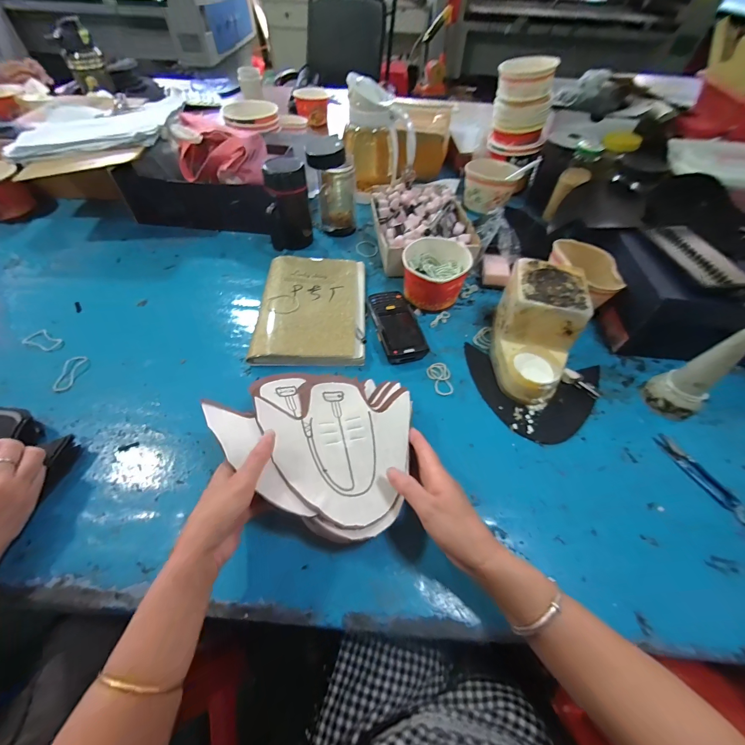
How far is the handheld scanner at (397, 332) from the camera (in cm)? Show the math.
Endpoints: (382, 292), (411, 362)
True span ≈ 12.4 cm
Span in pixels = √((411 - 382)² + (362 - 292)²) = 76 px
Focal length ≈ 340 px
Depth = focal length × true span / span in pixels = 340 × 12.4 / 76 = 55.5 cm
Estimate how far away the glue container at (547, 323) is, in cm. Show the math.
Endpoints: (567, 267), (513, 400)
True span ≈ 21.2 cm
Span in pixels = √((567 - 513)² + (400 - 267)²) = 144 px
Depth = focal length × true span / span in pixels = 340 × 21.2 / 144 = 50.1 cm
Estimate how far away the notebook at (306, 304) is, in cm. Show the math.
Endpoints: (251, 338), (365, 338)
True span ≈ 19.6 cm
Span in pixels = 365 - 251 = 114 px
Depth = focal length × true span / span in pixels = 340 × 19.6 / 114 = 58.5 cm
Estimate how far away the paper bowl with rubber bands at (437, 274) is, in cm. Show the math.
Endpoints: (437, 237), (437, 312)
True span ≈ 13.2 cm
Span in pixels = 312 - 237 = 75 px
Depth = focal length × true span / span in pixels = 340 × 13.2 / 75 = 59.8 cm
